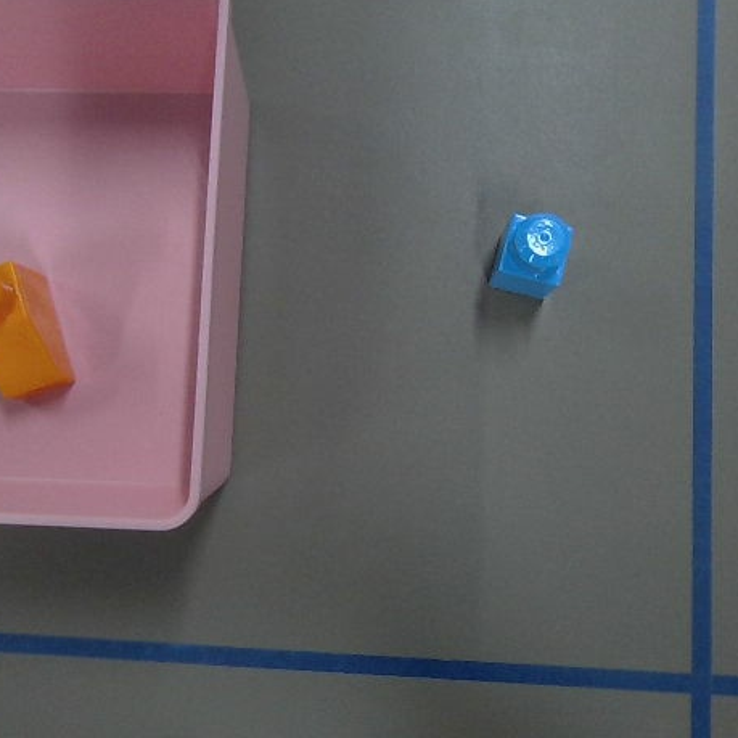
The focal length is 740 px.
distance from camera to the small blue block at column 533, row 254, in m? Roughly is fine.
0.35m.

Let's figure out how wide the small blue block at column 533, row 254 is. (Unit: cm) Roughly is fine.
3cm.

